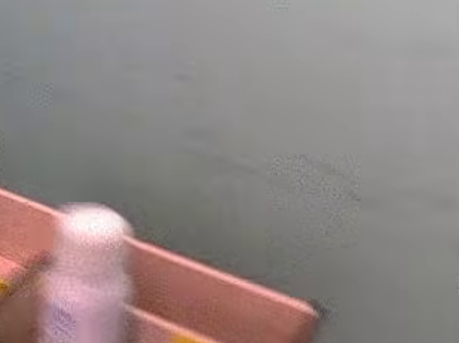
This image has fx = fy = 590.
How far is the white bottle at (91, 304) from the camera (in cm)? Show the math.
True span ≈ 4.1 cm
Opposite edges: (42, 300), (125, 307)
Span in pixels = √((125 − 42)² + (307 − 300)²) = 83 px
Distance = focal length × true span / span in pixels = 590 × 4.1 / 83 = 29.1 cm
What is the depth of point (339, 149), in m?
0.448
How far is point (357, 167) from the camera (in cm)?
44.8
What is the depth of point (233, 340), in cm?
38.7
